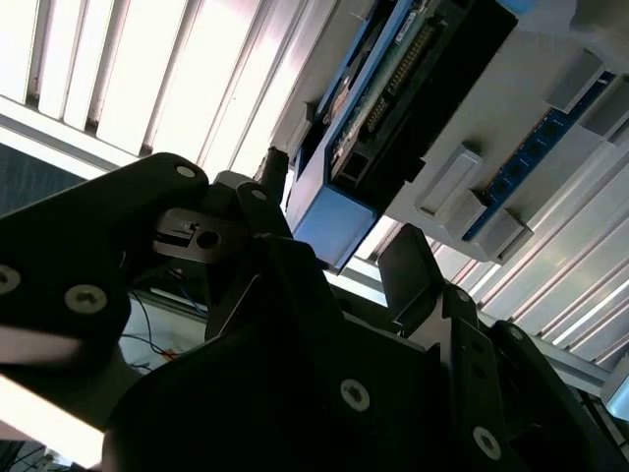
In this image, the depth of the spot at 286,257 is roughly 9 centimeters.
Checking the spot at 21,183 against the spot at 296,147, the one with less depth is the spot at 296,147.
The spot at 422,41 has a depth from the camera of 11 centimeters.
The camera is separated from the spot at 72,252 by 7 centimeters.
